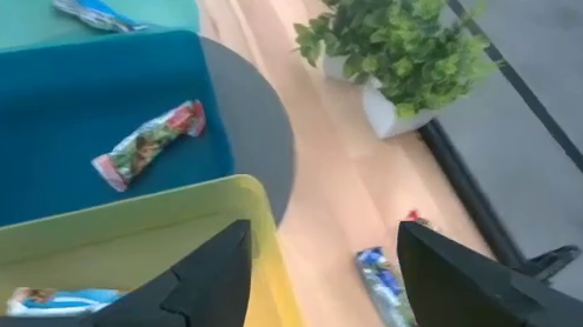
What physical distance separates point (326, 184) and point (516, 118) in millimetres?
1588

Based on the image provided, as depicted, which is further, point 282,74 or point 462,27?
point 282,74

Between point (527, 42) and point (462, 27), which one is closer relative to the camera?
point (462, 27)

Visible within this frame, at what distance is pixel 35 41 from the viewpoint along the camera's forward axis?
0.463 m

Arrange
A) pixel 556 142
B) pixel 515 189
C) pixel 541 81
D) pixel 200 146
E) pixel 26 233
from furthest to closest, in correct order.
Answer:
pixel 541 81 > pixel 556 142 > pixel 515 189 > pixel 200 146 > pixel 26 233

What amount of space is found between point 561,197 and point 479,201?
4.522 ft

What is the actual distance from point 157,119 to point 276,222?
169 millimetres

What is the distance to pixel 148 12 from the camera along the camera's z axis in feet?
1.683

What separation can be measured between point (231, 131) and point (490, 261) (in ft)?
1.265

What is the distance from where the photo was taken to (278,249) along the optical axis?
13.41 inches

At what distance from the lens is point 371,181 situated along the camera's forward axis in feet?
1.443

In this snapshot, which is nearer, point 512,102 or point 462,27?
point 462,27

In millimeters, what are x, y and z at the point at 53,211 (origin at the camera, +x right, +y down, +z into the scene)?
(-236, 47, 366)

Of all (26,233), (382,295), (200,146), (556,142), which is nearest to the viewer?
(26,233)

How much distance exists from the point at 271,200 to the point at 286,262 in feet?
0.223

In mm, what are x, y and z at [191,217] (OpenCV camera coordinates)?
(-100, 53, 372)

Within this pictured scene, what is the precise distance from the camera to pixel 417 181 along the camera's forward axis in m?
0.449

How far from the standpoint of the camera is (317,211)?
411 mm

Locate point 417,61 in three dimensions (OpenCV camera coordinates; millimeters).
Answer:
(119, -96, 365)

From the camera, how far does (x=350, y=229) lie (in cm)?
40.7

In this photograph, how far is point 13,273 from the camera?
12.76 inches

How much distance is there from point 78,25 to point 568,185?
1.774m

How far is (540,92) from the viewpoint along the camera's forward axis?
1795mm
